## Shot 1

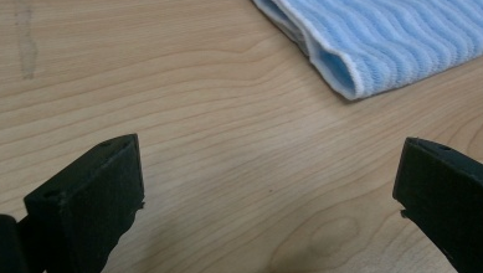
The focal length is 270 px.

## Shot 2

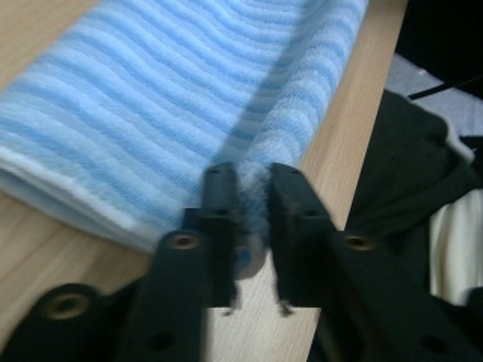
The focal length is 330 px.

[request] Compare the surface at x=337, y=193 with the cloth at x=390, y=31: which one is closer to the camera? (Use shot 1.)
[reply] surface at x=337, y=193
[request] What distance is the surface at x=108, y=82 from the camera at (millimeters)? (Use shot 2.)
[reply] 154
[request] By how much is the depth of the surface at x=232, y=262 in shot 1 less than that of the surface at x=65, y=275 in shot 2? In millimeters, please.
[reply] 20
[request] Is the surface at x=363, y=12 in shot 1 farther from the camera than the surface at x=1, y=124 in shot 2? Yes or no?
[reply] yes
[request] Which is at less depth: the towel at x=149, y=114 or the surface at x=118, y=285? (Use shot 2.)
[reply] surface at x=118, y=285
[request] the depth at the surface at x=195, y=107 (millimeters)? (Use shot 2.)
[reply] 174
